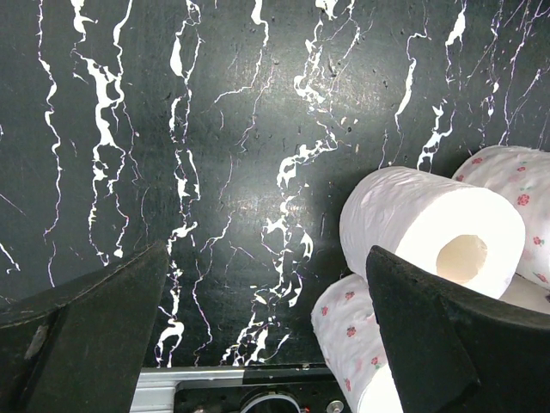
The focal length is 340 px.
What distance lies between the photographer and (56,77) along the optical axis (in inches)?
9.63

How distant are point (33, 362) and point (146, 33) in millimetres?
246

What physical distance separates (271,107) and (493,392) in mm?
250

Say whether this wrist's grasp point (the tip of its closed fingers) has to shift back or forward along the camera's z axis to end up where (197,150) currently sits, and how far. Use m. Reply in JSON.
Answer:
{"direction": "forward", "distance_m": 0.129}

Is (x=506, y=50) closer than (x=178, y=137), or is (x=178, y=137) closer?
(x=178, y=137)

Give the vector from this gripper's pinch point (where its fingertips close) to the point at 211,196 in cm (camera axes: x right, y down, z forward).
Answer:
(-4.7, -2.9, 14.2)

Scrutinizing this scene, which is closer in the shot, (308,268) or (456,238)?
(456,238)

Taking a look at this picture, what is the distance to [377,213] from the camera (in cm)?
26.0

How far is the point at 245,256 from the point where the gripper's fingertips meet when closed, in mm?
167

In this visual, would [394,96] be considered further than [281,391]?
No

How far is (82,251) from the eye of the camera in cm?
28.3

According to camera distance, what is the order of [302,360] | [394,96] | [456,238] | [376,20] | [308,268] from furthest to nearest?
[302,360], [308,268], [394,96], [376,20], [456,238]

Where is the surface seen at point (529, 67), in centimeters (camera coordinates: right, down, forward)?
(24.7, -13.3, 31.5)

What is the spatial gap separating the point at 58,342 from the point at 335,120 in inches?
10.44

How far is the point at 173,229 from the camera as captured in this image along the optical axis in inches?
11.53

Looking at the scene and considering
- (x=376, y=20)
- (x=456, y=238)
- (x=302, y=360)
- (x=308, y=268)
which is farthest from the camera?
(x=302, y=360)

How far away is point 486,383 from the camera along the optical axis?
0.217ft

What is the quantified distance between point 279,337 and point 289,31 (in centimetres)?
28.4

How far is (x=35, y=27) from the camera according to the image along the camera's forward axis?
0.768 feet

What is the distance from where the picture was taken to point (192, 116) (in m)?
0.270

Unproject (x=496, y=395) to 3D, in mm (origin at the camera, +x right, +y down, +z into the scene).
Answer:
(45, 37, 65)

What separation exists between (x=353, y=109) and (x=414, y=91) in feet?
0.197

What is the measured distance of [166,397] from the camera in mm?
339

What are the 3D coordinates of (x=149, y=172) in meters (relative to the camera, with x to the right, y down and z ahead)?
(-0.098, -0.030, 0.276)

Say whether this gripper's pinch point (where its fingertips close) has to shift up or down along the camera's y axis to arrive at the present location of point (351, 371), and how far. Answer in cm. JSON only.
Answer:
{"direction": "down", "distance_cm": 10.6}

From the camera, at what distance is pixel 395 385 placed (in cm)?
11.4
